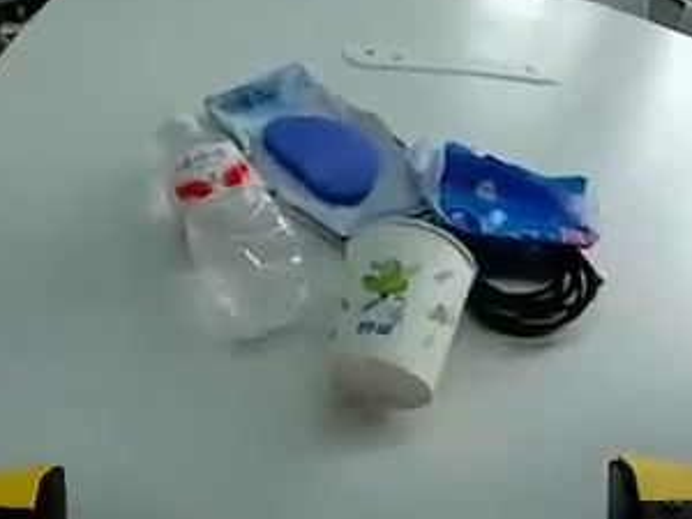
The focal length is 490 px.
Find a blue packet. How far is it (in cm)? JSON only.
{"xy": [508, 197], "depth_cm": 34.1}
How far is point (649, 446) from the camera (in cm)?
24.2
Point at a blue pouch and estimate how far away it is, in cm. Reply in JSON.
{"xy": [319, 153], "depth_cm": 37.4}
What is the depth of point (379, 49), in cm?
56.2
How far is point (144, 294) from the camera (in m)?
0.278
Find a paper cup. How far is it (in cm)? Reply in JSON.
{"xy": [397, 312], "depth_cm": 22.1}
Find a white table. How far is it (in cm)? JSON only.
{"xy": [277, 515], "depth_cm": 20.3}
